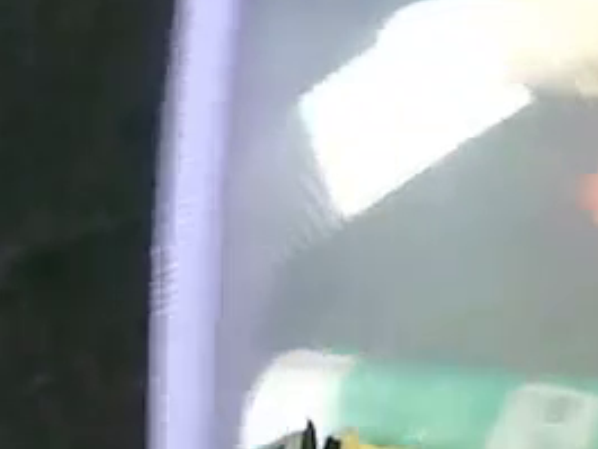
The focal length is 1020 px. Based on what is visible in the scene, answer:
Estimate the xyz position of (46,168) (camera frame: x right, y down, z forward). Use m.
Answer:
(-0.047, -0.010, 0.194)

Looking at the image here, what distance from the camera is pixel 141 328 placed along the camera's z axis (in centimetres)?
17.9

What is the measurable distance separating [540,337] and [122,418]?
0.255 ft

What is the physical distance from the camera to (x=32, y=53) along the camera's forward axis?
0.657 ft

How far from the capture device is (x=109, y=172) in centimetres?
18.7

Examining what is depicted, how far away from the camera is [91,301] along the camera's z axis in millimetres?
185

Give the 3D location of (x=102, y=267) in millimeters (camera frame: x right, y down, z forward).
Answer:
(-35, 8, 185)

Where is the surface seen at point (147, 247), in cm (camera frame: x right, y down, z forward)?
(-2.6, 0.4, 18.1)

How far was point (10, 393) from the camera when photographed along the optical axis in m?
0.191

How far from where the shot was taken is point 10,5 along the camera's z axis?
0.205 meters

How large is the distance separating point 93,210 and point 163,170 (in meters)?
0.016

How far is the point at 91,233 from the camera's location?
18.7cm

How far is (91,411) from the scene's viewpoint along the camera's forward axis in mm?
181

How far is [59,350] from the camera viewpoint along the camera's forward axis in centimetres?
18.7

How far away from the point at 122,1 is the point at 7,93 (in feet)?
0.099
